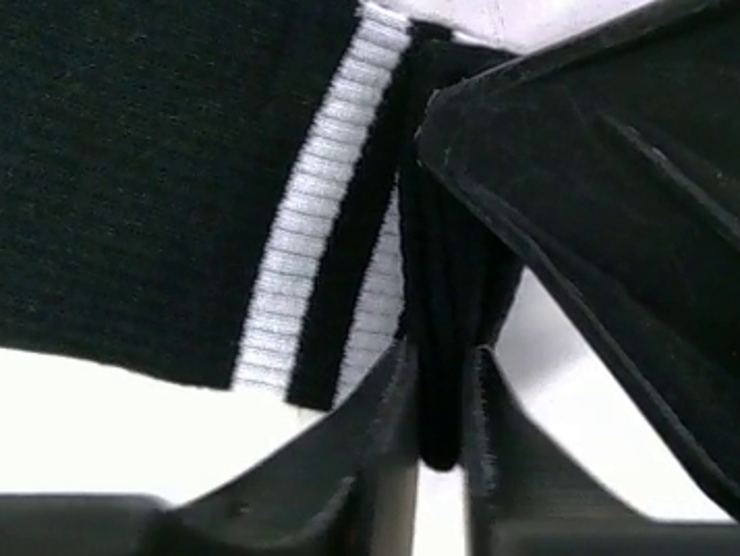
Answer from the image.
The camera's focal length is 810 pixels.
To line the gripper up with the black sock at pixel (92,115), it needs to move 0.054 metres to the left.
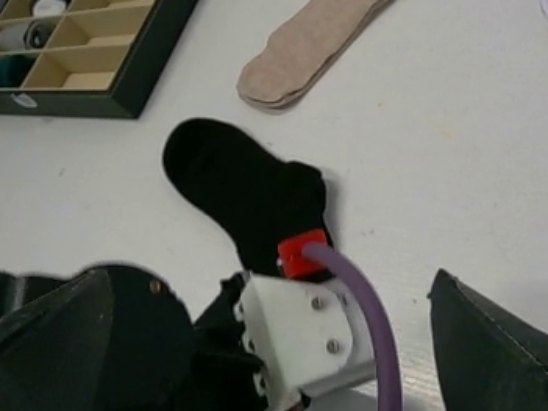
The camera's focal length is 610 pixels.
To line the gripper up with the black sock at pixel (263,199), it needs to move 0.020 metres to the left.
